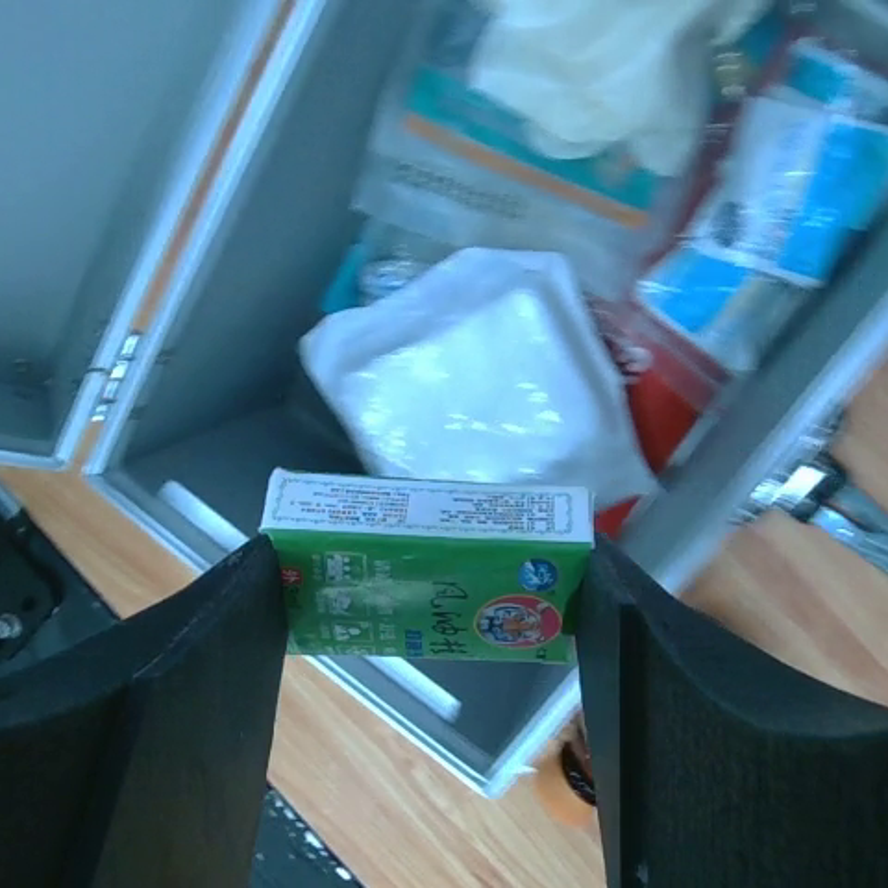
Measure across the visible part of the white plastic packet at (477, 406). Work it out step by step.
True size ~ 9.2 cm
Opposite edges: (361, 460), (603, 349)
Apparent size = sqrt((603 - 361)**2 + (460 - 349)**2) = 266 px
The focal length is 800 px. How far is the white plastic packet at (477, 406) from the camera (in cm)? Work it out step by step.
Depth = focal length * true size / apparent size = 800 * 9.2 / 266 = 27.7 cm
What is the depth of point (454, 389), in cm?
26.4
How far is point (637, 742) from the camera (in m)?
0.092
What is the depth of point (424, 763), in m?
0.377
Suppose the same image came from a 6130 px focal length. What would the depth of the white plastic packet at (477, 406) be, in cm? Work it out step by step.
Depth = focal length * true size / apparent size = 6130 * 9.2 / 266 = 212.0 cm
